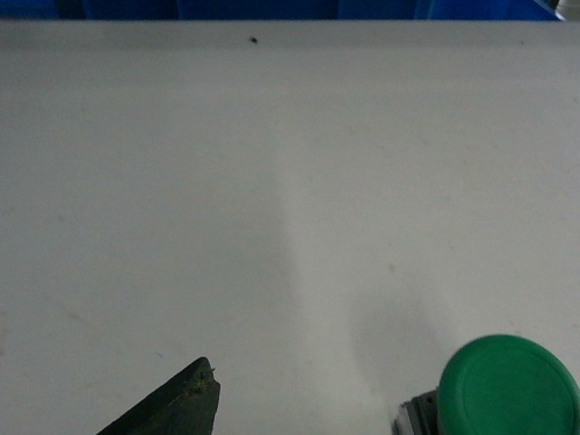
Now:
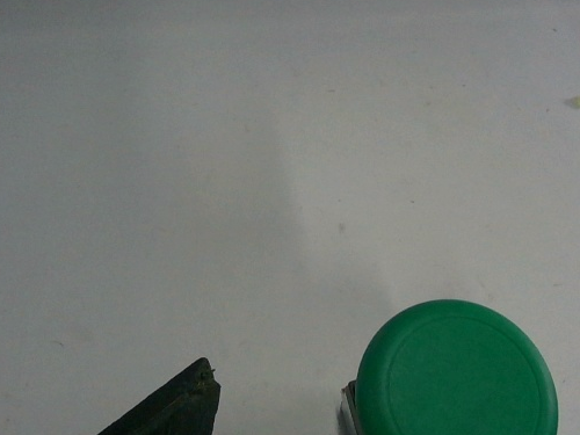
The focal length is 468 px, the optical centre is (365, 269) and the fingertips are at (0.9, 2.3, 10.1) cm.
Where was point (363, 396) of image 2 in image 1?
[444, 402]
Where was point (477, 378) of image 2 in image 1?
[526, 393]
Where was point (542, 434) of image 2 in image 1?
out of view
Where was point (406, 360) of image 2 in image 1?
[476, 377]
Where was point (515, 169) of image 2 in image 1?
[541, 223]
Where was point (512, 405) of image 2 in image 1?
[552, 413]
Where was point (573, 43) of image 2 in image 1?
out of view
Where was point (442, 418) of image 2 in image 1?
[501, 421]
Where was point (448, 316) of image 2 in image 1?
[506, 346]
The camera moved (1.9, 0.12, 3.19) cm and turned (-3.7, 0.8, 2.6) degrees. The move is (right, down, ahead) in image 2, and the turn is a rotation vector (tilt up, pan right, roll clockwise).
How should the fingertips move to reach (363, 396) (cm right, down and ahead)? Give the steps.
Match in image 1: (444, 402)
Lens distortion: small
Without the rotation = (444, 402) rotated by (3.7, -0.8, -2.6) degrees = (441, 366)
Parallax in x = 441 - 363 = 78 px
Pixels from centre = 441 - 365 = 76 px
Depth = (focal length * move right - pixels from centre * move ahead) / parallax = (468 * 1.9 - 76 * 3.19) / 78 = (889.2 - 242.44) / 78 = 646.76 / 78 = 8.3 cm
Right of the camera = (x - centre x) * depth / focal length = (363 - 365) * 8.3 / 468 = 0.0 cm
Down from the camera = (y - centre y) * depth / focal length = (396 - 269) * 8.3 / 468 = 2.3 cm
Offset = (right, down, depth) - fingertips = (0.0, 2.3, 8.3) - (0.9, 2.3, 10.1) = (-0.9, 0.0, -1.8) cm
Would closing now pinch that exact spot? yes
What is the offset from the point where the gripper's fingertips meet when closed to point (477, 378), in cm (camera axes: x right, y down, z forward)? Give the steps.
Match in image 1: (526, 393)
Lens distortion: small
Without the rotation = (526, 393) rotated by (3.7, -0.8, -2.6) degrees = (521, 354)
Parallax in x = 521 - 477 = 44 px
Pixels from centre = 521 - 365 = 156 px
Depth = (focal length * move right - pixels from centre * move ahead) / parallax = (468 * 1.9 - 156 * 3.19) / 44 = (889.2 - 497.64) / 44 = 391.56 / 44 = 8.9 cm
Right of the camera = (x - centre x) * depth / focal length = (477 - 365) * 8.9 / 468 = 2.1 cm
Down from the camera = (y - centre y) * depth / focal length = (378 - 269) * 8.9 / 468 = 2.1 cm
Offset = (right, down, depth) - fingertips = (2.1, 2.1, 8.9) - (0.9, 2.3, 10.1) = (1.2, -0.2, -1.2) cm
Would closing now pinch that exact spot? yes
